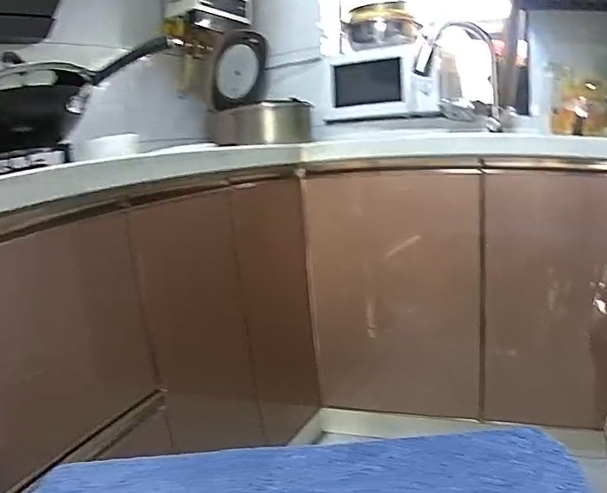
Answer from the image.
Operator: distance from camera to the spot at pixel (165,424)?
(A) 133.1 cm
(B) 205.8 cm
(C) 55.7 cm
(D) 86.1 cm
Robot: D
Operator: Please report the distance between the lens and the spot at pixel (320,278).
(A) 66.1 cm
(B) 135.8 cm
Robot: B
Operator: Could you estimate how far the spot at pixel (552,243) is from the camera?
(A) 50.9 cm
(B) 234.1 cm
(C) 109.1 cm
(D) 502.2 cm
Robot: C
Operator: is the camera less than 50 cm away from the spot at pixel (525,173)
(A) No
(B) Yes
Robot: A
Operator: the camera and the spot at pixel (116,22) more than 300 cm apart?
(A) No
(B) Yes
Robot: A
